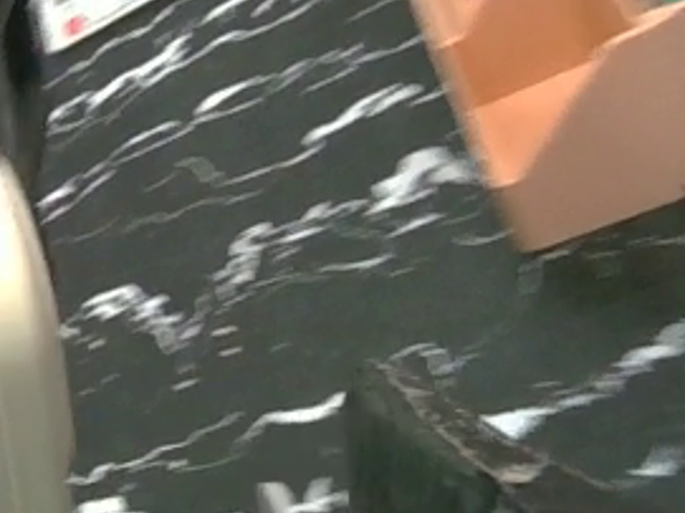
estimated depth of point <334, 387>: 44 cm
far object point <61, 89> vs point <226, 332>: point <61, 89>
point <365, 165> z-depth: 50 cm
